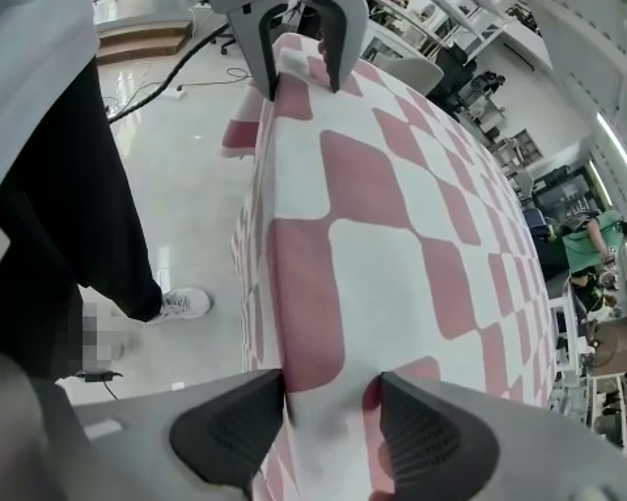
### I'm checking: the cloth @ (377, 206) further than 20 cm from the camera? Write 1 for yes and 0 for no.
0

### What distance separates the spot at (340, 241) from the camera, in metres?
0.112

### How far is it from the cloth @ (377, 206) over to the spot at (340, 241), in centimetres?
4.7

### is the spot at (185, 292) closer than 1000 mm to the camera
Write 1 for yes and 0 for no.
1

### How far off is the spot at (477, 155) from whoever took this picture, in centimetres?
35.0

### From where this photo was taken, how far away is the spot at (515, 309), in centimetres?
18.4

